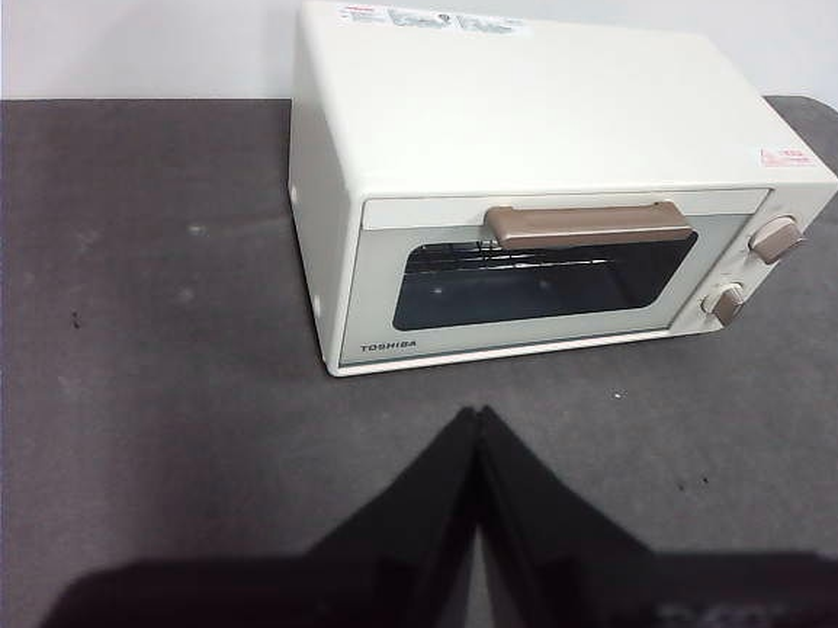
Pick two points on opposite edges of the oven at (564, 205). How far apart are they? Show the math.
Physical size ≈ 26.7 cm
Endpoints: (564, 23), (564, 349)
Size in pixels = 349 − 23 = 326 px
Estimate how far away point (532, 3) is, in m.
0.742
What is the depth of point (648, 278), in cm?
51.0
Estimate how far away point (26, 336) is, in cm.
47.2
